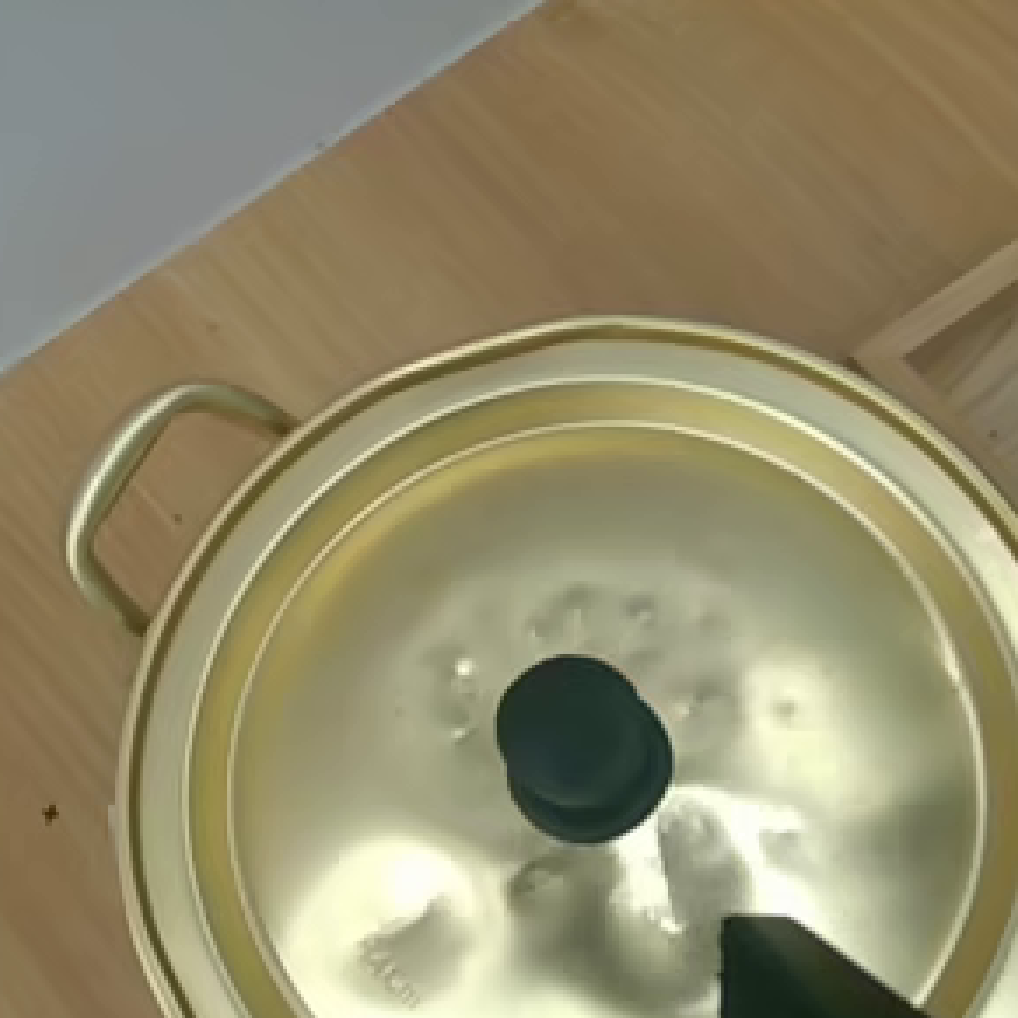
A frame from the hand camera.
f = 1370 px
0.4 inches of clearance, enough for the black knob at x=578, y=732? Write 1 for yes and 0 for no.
0
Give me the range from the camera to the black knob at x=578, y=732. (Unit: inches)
Around 8.3 inches.
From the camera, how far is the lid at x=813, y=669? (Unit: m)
I'd say 0.234 meters.
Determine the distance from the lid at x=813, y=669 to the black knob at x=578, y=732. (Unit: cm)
About 5.0 centimeters, straight-line.
